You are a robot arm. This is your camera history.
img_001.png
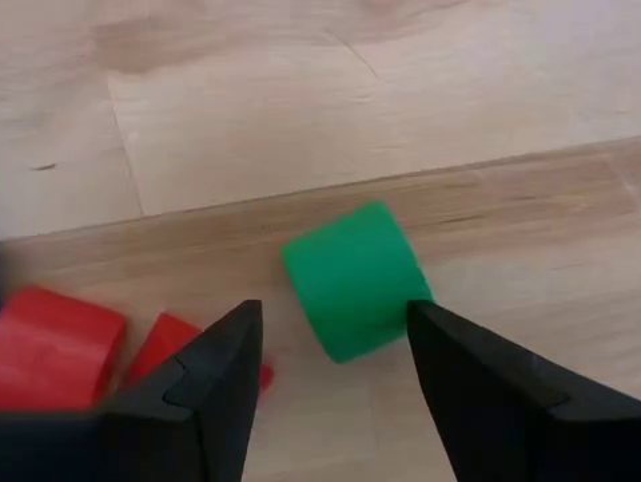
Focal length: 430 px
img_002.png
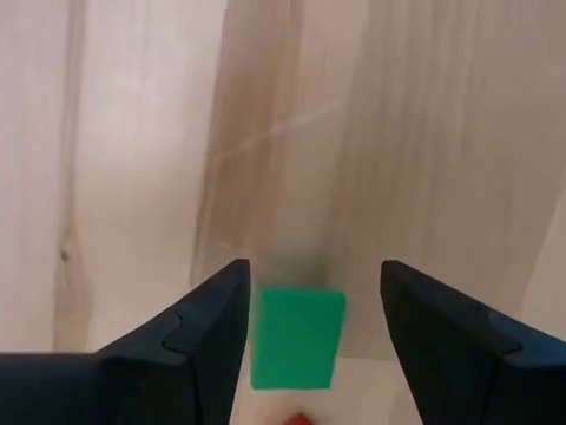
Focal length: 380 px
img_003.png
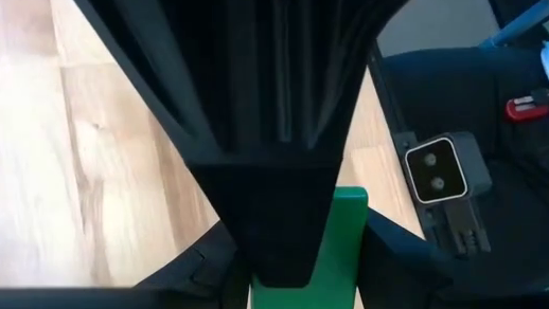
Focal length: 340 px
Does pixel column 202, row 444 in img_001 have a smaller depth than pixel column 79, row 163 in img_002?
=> yes
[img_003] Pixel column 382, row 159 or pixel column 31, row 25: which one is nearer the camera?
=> pixel column 31, row 25
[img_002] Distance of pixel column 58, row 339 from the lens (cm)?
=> 14.0 centimeters
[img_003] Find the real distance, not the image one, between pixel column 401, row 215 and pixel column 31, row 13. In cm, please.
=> 29.3 centimeters
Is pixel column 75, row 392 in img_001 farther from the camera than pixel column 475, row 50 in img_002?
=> no
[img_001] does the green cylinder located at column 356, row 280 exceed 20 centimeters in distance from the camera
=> no
